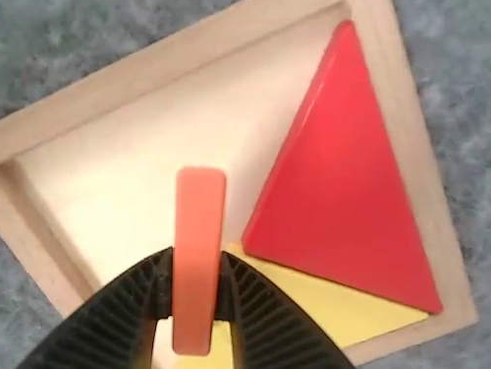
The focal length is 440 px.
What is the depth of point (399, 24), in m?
0.119
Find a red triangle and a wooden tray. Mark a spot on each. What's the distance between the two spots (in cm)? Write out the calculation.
Red triangle: pixel (331, 218), depth ≈ 13.3 cm
Wooden tray: pixel (70, 176), depth ≈ 13.4 cm
Gap in the image plane ≈ 7.9 cm
Depth gap = 13.4 − 13.3 = 0.1 cm
Distance = √(gap in the image plane² + depth gap²) = √(7.9² + 0.1²) = 7.9 cm
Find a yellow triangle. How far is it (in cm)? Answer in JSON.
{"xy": [354, 316], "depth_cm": 14.5}
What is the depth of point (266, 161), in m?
0.132
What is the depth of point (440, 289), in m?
0.141
